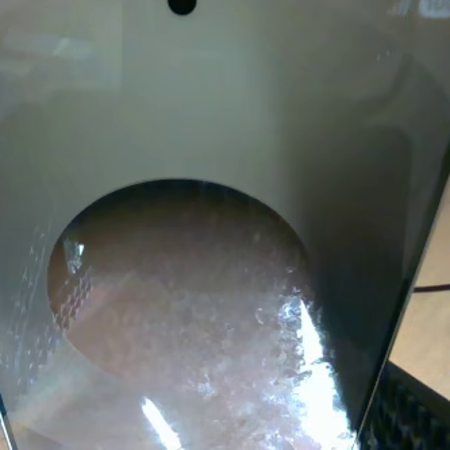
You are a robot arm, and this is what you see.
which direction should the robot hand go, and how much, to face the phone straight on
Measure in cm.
right 0.1 cm and up 5.2 cm

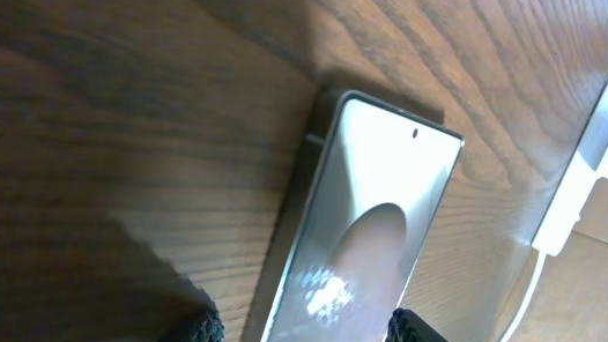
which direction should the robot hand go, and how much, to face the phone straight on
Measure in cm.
right 2.3 cm and up 3.4 cm

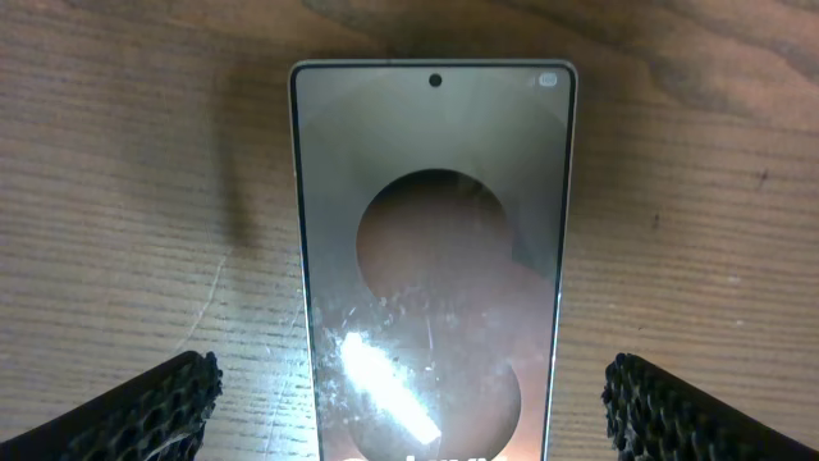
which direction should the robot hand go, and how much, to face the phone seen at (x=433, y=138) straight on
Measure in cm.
right 0.7 cm and up 4.3 cm

